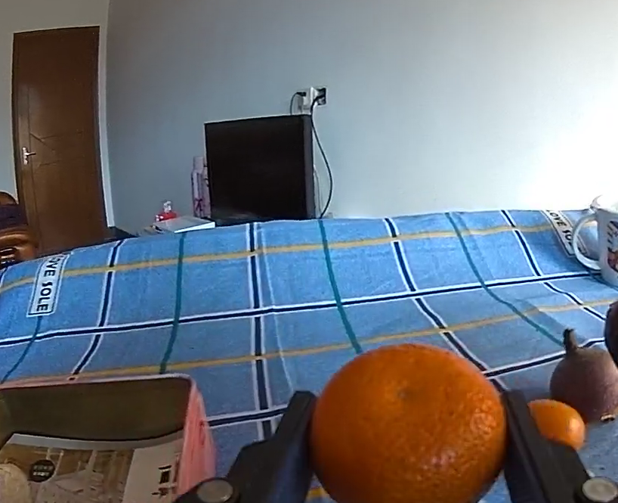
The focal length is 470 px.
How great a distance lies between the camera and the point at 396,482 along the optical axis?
0.274ft

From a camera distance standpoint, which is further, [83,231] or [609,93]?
[83,231]

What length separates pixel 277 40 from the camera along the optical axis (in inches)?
77.20

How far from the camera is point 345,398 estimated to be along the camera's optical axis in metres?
0.10

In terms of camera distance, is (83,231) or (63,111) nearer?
(63,111)

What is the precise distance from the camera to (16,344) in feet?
1.26

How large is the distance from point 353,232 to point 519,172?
955 mm

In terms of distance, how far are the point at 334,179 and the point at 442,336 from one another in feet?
4.97

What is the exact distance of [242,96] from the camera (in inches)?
88.04

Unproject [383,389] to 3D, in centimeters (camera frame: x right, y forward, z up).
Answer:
(1.6, 9.6, -3.0)

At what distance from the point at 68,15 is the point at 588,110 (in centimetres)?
434.8

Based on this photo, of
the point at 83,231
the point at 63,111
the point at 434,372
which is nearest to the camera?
the point at 434,372

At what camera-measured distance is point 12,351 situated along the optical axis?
14.78 inches

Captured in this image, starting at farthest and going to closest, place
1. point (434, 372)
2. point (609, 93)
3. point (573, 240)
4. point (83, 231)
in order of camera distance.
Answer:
1. point (83, 231)
2. point (609, 93)
3. point (573, 240)
4. point (434, 372)

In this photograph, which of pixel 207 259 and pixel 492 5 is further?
pixel 492 5

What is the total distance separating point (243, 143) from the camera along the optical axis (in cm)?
197.0

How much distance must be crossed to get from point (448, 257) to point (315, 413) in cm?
41.7

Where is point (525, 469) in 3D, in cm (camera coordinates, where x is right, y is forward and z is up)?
(4.1, 7.6, -4.3)

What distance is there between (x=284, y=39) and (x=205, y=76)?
733mm

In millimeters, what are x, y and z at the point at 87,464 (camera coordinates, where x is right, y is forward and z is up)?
(-138, 231, -119)

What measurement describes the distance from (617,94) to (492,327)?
1.00m

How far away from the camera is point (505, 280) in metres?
0.47

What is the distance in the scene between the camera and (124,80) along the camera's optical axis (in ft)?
11.60
